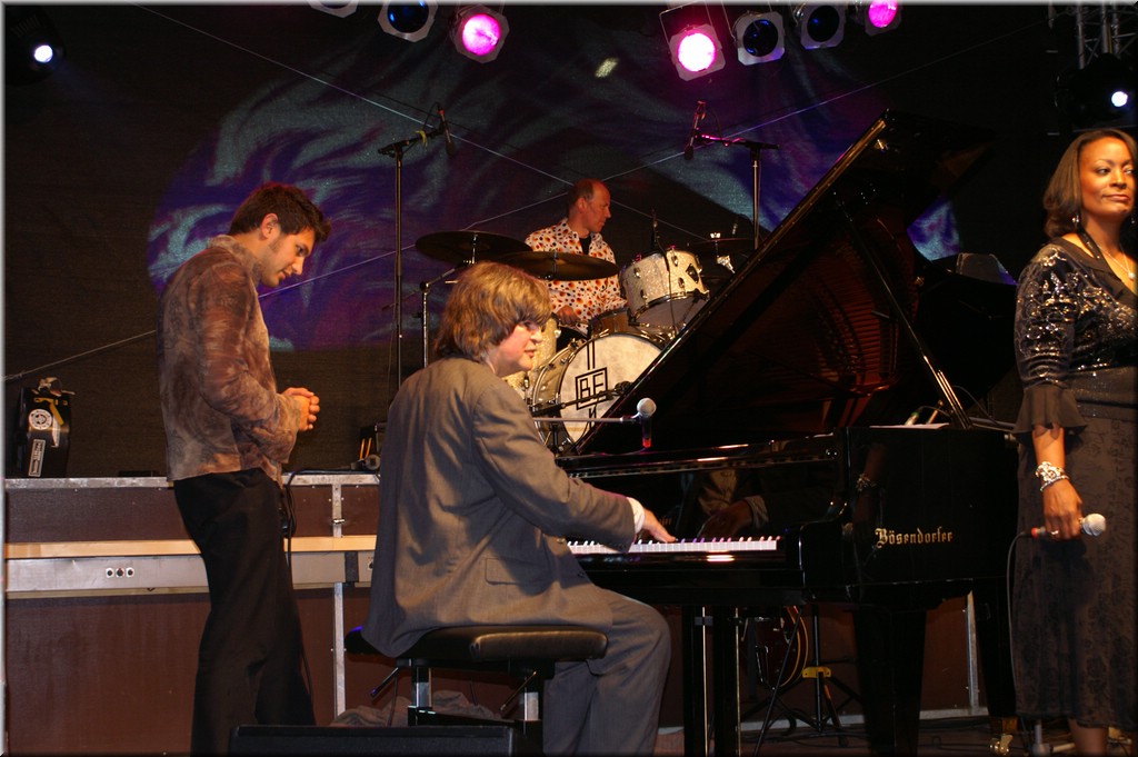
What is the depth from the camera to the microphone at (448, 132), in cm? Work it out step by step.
Edge pixels: (441, 107), (452, 156)
Actual size across the line of sight ~ 21.3 cm
Size in pixels = sqrt((452 - 441)**2 + (156 - 107)**2) = 50 px
Focal length ~ 1640 px
Distance from the camera = focal length * actual size / size in pixels = 1640 * 21.3 / 50 = 698.6 cm
